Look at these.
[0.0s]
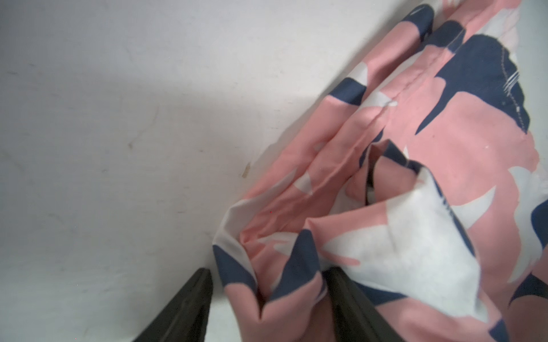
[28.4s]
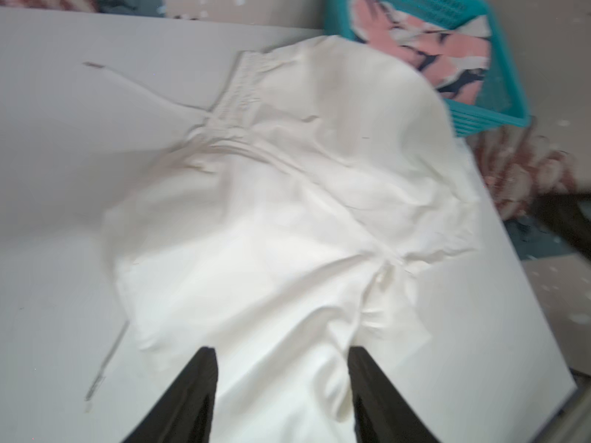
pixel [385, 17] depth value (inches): 16.7
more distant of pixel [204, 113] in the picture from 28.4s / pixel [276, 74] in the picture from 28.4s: pixel [276, 74] in the picture from 28.4s
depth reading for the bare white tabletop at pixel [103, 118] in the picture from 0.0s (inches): 3.0
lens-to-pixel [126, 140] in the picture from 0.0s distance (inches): 3.1
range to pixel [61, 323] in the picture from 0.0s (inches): 3.1
